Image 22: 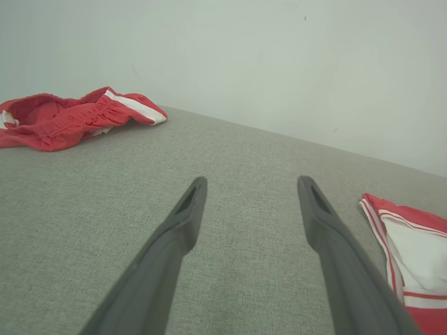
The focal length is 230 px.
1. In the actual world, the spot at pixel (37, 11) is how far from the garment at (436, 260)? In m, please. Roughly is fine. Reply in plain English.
roughly 0.95 m
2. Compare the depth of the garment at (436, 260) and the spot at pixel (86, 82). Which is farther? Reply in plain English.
The spot at pixel (86, 82), by depth.
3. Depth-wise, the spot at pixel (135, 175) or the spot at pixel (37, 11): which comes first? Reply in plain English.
The nearer one is the spot at pixel (135, 175).
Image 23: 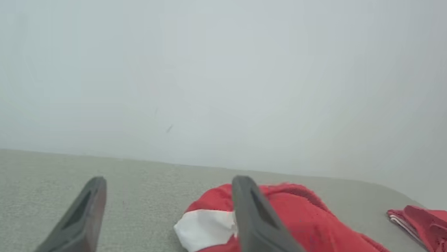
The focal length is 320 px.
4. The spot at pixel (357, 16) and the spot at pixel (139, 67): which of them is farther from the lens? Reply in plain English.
Farther: the spot at pixel (357, 16)
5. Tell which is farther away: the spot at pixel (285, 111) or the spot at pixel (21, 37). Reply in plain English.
The spot at pixel (285, 111).
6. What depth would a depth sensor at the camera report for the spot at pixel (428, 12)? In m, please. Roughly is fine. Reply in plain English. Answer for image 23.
Its depth is about 0.79 m.
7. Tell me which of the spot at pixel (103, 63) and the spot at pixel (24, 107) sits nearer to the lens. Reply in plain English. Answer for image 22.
The spot at pixel (24, 107).
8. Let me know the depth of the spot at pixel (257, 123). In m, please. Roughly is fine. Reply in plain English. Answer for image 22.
That's 0.66 m.
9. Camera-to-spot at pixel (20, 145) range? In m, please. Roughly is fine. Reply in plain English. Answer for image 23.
Somewhere near 0.50 m.
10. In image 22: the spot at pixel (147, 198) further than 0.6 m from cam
No
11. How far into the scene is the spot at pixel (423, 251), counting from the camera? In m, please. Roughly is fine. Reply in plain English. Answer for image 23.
It's 0.46 m away.
